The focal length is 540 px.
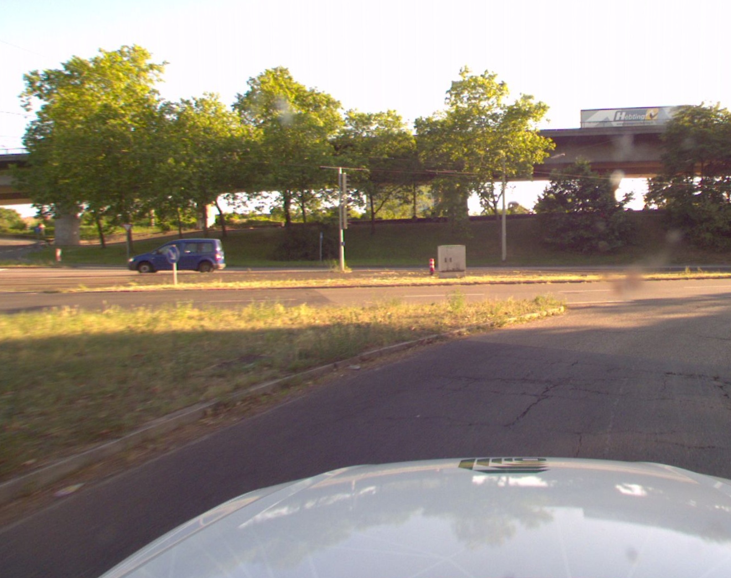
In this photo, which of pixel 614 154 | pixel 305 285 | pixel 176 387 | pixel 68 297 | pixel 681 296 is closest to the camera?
pixel 176 387

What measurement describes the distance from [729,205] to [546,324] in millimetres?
46532

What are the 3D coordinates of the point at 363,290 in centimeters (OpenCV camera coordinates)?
(11, 5, 1954)

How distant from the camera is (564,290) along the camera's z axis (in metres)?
18.9

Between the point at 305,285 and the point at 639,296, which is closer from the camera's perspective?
the point at 639,296

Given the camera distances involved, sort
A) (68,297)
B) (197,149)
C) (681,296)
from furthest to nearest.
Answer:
(197,149), (68,297), (681,296)

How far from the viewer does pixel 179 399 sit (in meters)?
5.69

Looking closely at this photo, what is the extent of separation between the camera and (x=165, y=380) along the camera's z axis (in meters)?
6.40

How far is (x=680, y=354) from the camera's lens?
745 cm

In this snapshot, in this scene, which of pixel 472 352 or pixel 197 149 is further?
pixel 197 149

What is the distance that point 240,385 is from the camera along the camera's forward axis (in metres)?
6.15

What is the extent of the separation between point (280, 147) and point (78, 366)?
42993 millimetres

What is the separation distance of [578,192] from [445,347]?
45.3 metres

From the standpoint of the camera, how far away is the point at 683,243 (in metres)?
47.6

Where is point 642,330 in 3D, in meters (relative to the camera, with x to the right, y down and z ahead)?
(5.47, 0.86, 9.76)

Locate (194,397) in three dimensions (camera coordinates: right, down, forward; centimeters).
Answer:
(-152, 100, 571)

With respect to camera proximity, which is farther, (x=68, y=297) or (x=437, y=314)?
(x=68, y=297)

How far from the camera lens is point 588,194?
4656 cm

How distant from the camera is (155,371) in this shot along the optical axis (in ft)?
22.3

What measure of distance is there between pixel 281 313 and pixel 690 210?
4770 cm

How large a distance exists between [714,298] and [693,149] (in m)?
38.3

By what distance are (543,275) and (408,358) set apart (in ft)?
65.1

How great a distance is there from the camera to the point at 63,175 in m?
49.2
